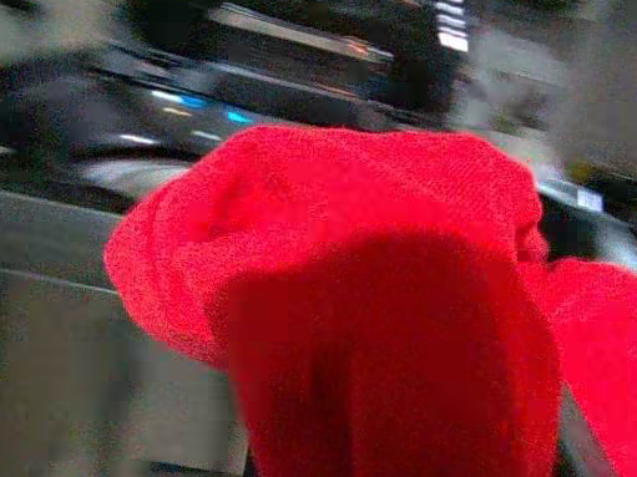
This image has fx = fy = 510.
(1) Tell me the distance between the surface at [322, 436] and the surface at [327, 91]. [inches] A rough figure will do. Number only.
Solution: 25
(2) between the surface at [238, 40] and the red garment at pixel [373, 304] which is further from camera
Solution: surface at [238, 40]
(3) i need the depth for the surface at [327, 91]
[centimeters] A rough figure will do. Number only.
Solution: 67
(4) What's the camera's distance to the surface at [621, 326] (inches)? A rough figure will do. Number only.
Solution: 4
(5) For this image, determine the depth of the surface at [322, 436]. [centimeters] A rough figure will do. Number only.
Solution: 6
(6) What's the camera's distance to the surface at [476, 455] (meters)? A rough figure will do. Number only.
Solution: 0.06
